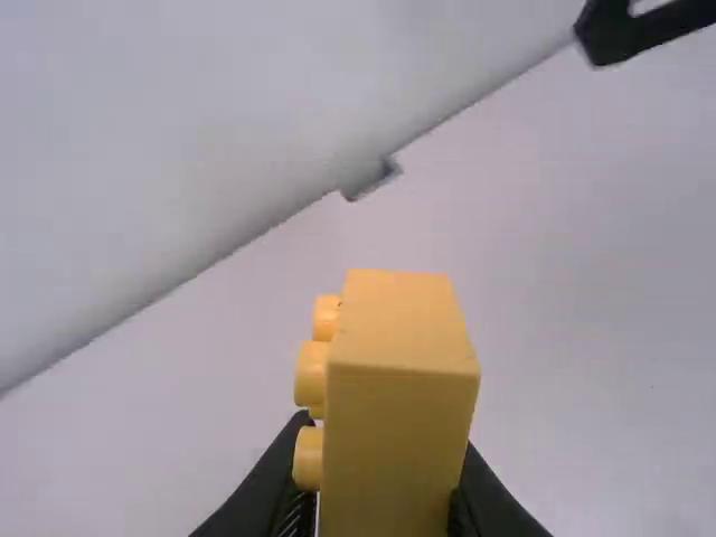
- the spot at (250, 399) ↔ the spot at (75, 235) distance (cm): 21
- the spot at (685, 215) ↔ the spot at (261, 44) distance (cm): 36
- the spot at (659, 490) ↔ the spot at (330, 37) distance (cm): 40
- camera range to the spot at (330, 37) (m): 0.38
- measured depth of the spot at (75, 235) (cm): 38
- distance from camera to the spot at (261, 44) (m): 0.35
